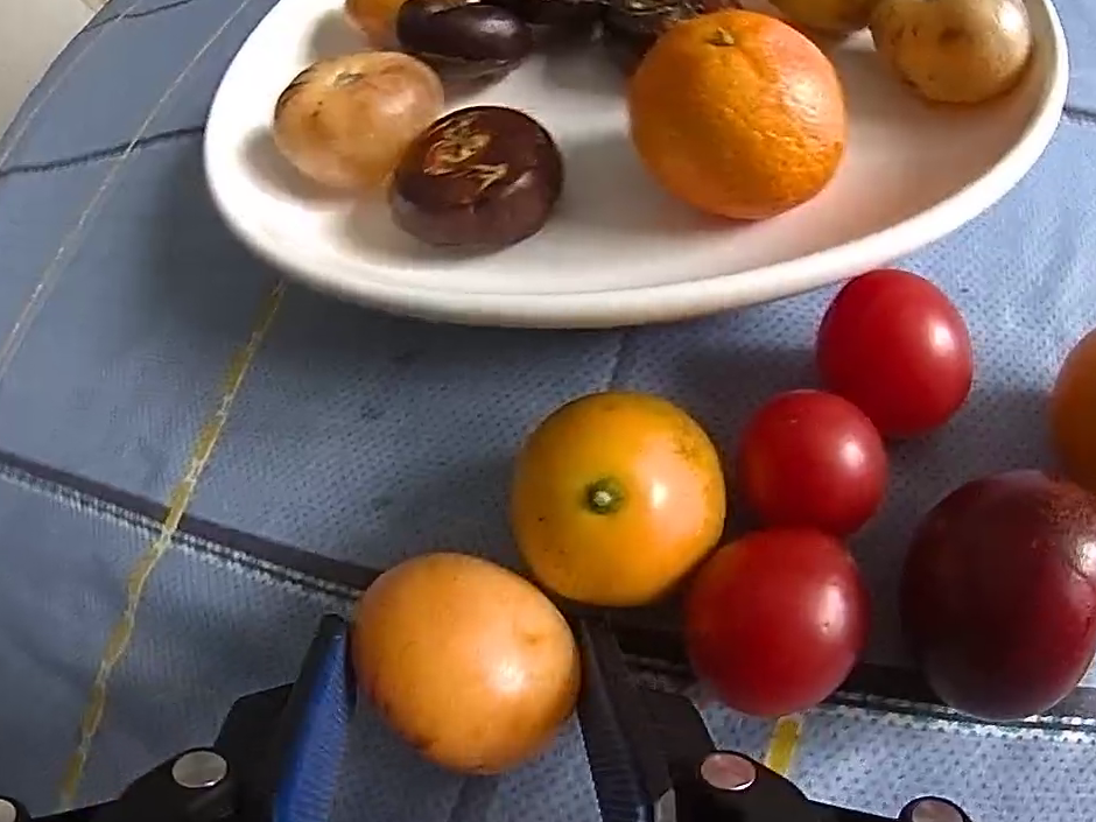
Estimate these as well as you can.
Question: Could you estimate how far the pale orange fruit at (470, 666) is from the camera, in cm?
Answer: Its depth is about 10.0 cm.

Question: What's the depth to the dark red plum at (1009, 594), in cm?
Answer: I'd say 7.9 cm.

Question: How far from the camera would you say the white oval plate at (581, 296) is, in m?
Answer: 0.117 m or so.

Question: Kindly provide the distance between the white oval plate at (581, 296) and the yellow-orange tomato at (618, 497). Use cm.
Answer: Close to 3.5 cm.

